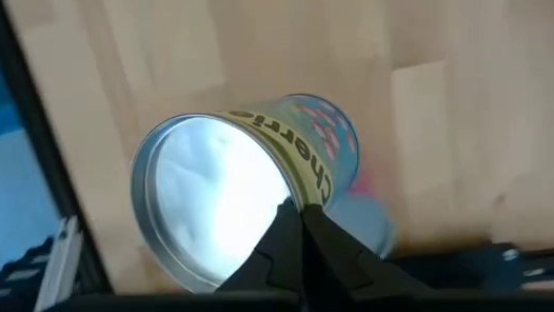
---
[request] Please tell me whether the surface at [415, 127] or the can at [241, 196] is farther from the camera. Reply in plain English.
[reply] The surface at [415, 127] is the more distant one.
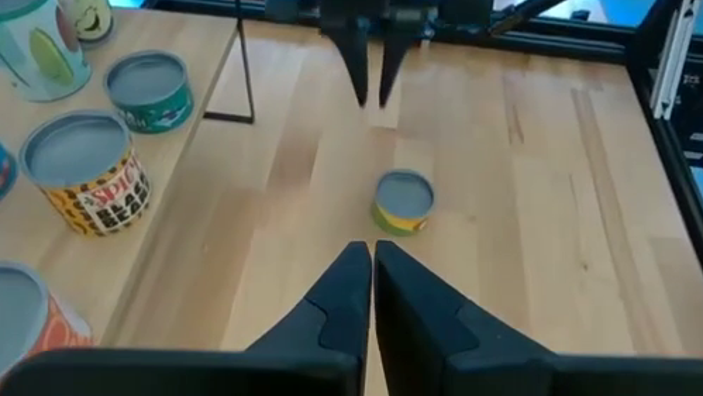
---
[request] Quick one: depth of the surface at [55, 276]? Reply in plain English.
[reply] 28.2 cm.
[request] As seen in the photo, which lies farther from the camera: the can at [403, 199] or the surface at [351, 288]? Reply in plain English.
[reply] The can at [403, 199] is deeper.
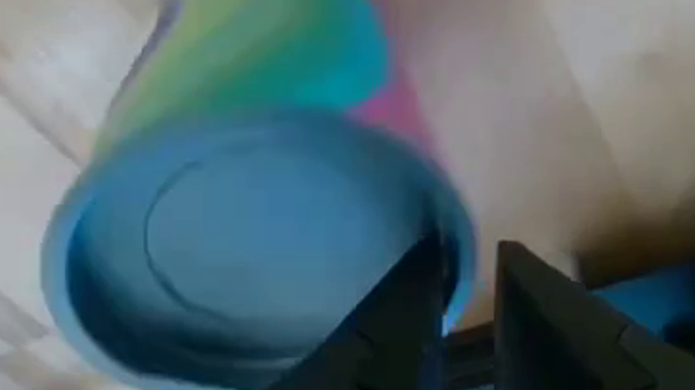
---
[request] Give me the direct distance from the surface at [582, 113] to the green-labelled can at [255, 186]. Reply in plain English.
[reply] Estimated: 10.0 cm.
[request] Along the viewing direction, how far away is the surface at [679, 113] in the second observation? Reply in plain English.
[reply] Around 73.3 cm.
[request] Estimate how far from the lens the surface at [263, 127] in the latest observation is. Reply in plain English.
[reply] I'd say 10.3 cm.
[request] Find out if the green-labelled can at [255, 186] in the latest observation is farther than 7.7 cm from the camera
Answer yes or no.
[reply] Yes
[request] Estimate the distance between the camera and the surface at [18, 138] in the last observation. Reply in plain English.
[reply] The surface at [18, 138] in the last observation sits about 21.5 cm away.
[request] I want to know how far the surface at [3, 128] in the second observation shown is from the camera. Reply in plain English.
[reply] Looks like 34.7 cm.
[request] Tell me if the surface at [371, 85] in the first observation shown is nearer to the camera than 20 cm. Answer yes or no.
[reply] No
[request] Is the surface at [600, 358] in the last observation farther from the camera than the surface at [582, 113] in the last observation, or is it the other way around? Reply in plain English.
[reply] The farther one is the surface at [582, 113] in the last observation.
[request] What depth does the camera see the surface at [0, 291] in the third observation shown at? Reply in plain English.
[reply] I'd estimate 26.9 cm.
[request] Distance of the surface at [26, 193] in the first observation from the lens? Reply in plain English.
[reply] The camera is 112.4 cm from the surface at [26, 193] in the first observation.
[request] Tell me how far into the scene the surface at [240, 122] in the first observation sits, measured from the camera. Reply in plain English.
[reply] I'd say 11.3 cm.
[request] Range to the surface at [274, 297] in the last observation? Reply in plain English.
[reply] Depth: 12.1 cm.
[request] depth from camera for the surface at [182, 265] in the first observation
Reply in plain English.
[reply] Roughly 13.8 cm.
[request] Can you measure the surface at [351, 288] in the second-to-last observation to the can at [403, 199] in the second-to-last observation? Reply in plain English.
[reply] Around 40.5 cm, point to point.
